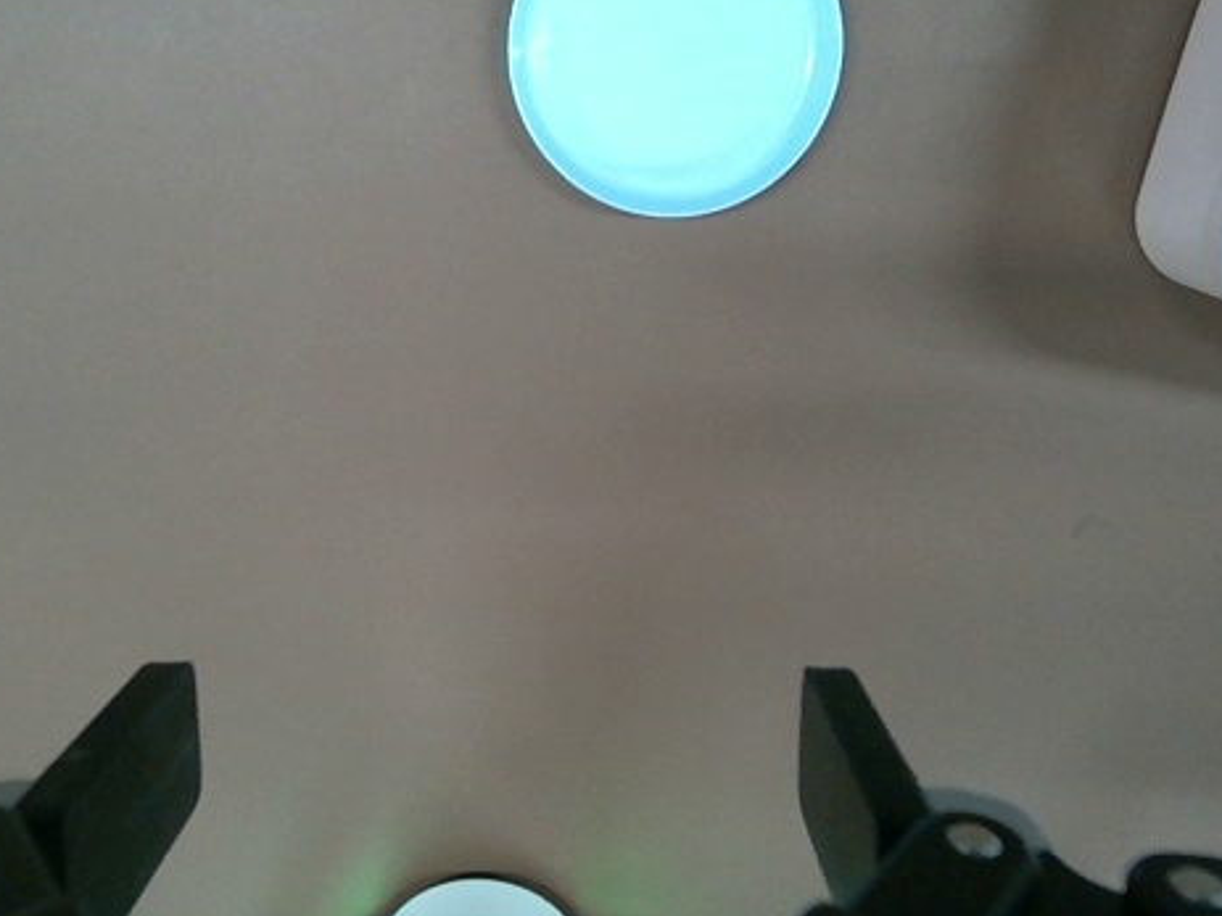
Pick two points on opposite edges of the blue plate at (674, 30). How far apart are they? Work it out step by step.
True size ≈ 18.7 cm
Edges: (508, 44), (843, 44)
Apparent size = 843 − 508 = 335 px
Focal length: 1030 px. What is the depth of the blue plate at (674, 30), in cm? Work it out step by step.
Depth = focal length × true size ÷ apparent size = 1030 × 18.7 ÷ 335 = 57.5 cm
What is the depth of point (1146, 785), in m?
0.686
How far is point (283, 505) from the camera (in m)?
0.648
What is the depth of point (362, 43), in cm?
58.7
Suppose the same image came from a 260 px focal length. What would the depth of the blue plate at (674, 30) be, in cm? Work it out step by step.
Depth = focal length × true size ÷ apparent size = 260 × 18.7 ÷ 335 = 14.5 cm
